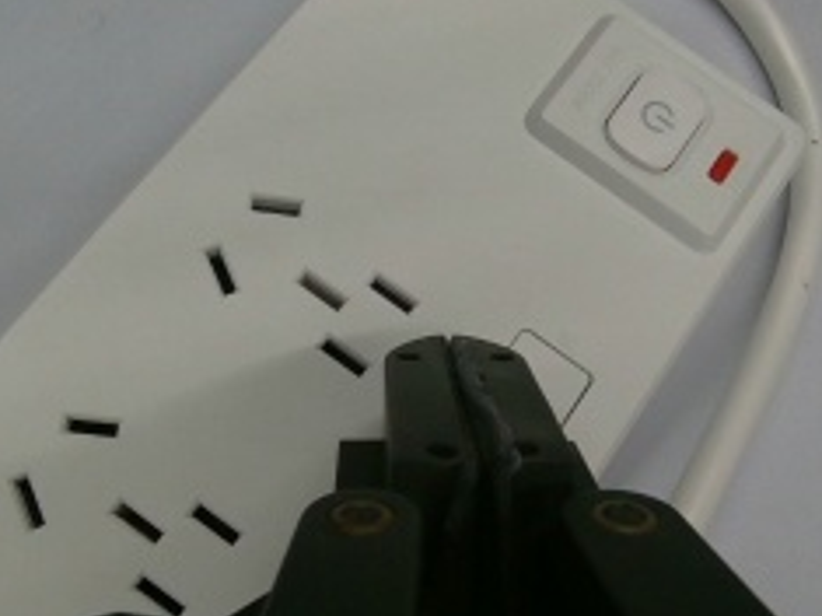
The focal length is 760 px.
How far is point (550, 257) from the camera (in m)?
0.123
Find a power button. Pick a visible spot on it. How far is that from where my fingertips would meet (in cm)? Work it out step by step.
Where the fingertips would meet: at (463, 409), depth ≈ 11.2 cm
Power button: at (659, 113), depth ≈ 12.7 cm
Forward = object depth - fingertip depth = 12.7 - 11.2 = 1.5 cm
Right of the fingertips ≈ 3.4 cm
Down from the fingertips ≈ -4.9 cm
Total distance = √(forward² + right² + down²) = √(1.5² + 3.4² + (-4.9)²) = 6.1 cm
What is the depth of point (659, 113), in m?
0.127
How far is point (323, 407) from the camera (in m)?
0.115
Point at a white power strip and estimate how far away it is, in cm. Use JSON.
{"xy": [407, 194], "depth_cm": 12.3}
